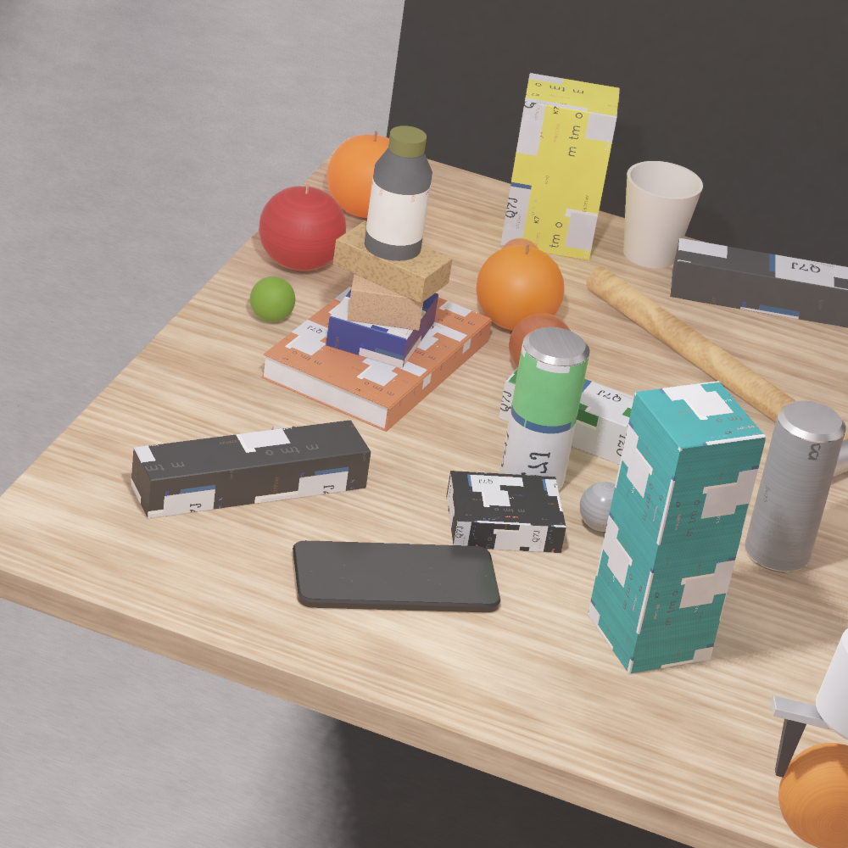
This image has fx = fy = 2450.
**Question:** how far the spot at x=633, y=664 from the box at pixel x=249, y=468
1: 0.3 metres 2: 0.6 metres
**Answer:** 1: 0.3 metres

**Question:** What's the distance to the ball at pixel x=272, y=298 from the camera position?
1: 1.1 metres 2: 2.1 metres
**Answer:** 2: 2.1 metres

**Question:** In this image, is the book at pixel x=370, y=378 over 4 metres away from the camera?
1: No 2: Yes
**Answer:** 1: No

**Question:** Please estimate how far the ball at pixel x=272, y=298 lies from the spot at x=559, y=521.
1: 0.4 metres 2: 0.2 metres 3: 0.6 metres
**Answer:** 1: 0.4 metres

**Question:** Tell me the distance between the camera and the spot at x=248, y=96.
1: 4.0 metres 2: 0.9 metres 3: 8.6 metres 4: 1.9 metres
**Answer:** 1: 4.0 metres

